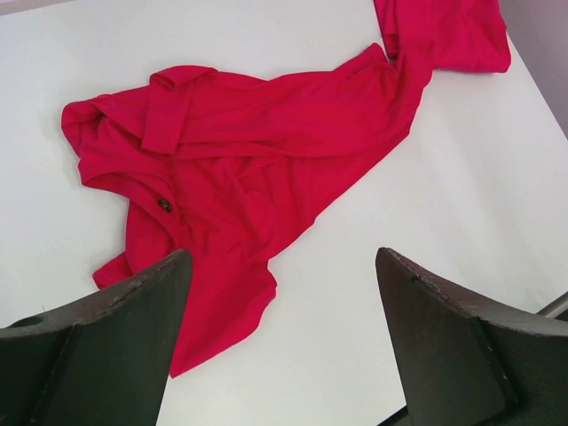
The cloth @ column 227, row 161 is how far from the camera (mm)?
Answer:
Around 462 mm.
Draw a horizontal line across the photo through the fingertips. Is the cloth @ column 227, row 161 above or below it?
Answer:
Above.
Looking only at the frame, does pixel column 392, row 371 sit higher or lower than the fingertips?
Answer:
Lower.
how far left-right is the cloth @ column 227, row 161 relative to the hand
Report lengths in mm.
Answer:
76 mm to the left.
